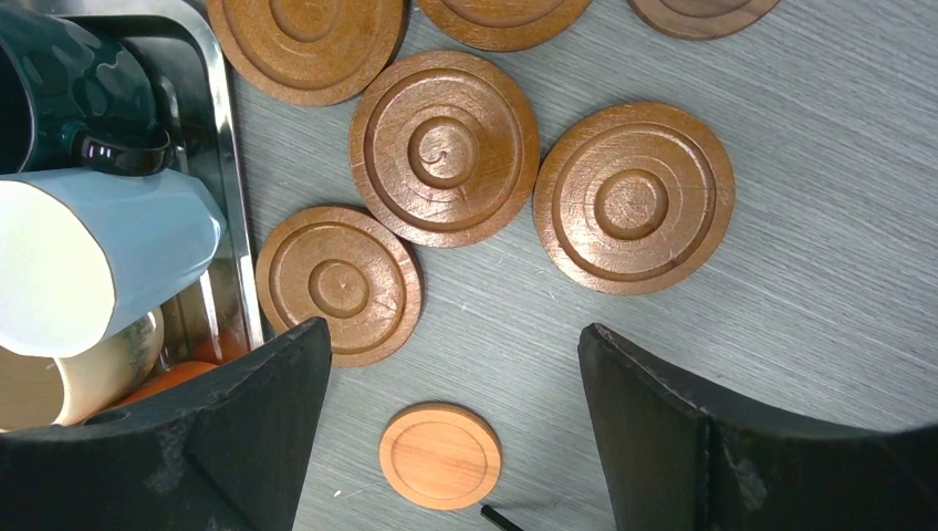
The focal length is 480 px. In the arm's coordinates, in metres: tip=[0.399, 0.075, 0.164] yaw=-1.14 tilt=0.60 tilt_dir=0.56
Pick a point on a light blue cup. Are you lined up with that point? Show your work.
Light blue cup: pixel (108, 238)
Spot straight below the gripper: (478, 236)
Gap right in the image ≈ -0.154 m
Gap up in the image ≈ 0.017 m
Image right, in the arm's axes = (cos(yaw), sin(yaw)) = (cos(-1.14), sin(-1.14)) = (0.418, -0.909)
Image up, in the arm's axes = (-sin(yaw), cos(yaw)) = (0.909, 0.418)
Move = gap right × image right + gap up × image up = -0.154 × (0.418, -0.909) + 0.017 × (0.909, 0.418) = (-0.049, 0.147) m
Goal = tip + move = (0.399, 0.075) + (-0.049, 0.147) = (0.350, 0.222) m
Distance to move = √((-0.049)² + 0.147²) = 0.155 m
Lined up (within 0.02 m)? 0.155 ≥ 0.02, so no
